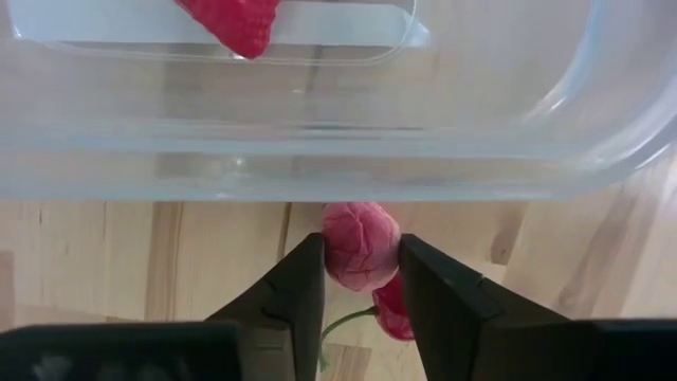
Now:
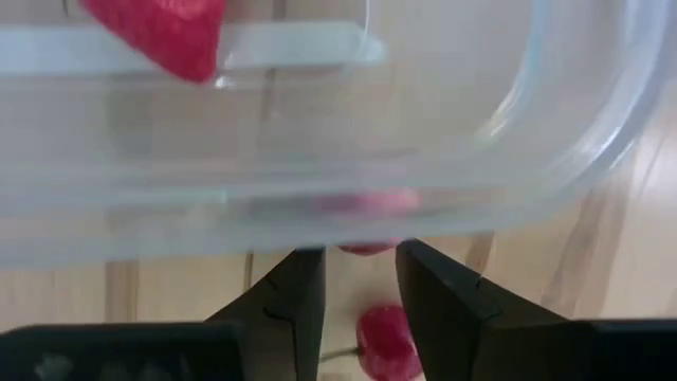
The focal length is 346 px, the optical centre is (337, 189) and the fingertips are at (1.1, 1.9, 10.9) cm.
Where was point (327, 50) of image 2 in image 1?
[373, 31]
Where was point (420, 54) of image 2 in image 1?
[465, 42]
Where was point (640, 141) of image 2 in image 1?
[675, 145]
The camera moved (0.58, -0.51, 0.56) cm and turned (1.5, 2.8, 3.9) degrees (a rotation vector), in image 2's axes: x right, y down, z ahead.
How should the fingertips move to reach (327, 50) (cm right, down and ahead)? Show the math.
Match in image 1: (373, 31)
Lens distortion: small
With the camera's turn undone = (373, 31) rotated by (-1.5, -2.8, -3.9) degrees = (345, 41)
Parallax in x = 345 - 327 = 18 px
Pixels from centre = 345 - 337 = 8 px
Depth = (focal length × move right - pixels from centre × move ahead) / parallax = (346 × 0.58 - 8 × 0.56) / 18 = (200.68 - 4.48) / 18 = 196.2 / 18 = 10.9 cm
Right of the camera = (x - centre x) × depth / focal length = (327 - 337) × 10.9 / 346 = -0.3 cm
Down from the camera = (y - centre y) × depth / focal length = (50 - 189) × 10.9 / 346 = -4.4 cm
Offset = (right, down, depth) - fingertips = (-0.3, -4.4, 10.9) - (1.1, 1.9, 10.9) = (-1.4, -6.3, 0.0) cm
Between the fingers? no
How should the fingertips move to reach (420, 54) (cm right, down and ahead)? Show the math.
Match in image 1: (465, 42)
Lens distortion: small
With the camera's turn undone = (465, 42) rotated by (-1.5, -2.8, -3.9) degrees = (435, 47)
Parallax in x = 435 - 420 = 15 px
Pixels from centre = 435 - 337 = 98 px
Depth = (focal length × move right - pixels from centre × move ahead) / parallax = (346 × 0.58 - 98 × 0.56) / 15 = (200.68 - 54.88) / 15 = 145.8 / 15 = 9.7 cm
Right of the camera = (x - centre x) × depth / focal length = (420 - 337) × 9.7 / 346 = 2.3 cm
Down from the camera = (y - centre y) × depth / focal length = (54 - 189) × 9.7 / 346 = -3.8 cm
Offset = (right, down, depth) - fingertips = (2.3, -3.8, 9.7) - (1.1, 1.9, 10.9) = (1.2, -5.7, -1.2) cm
Between the fingers? no
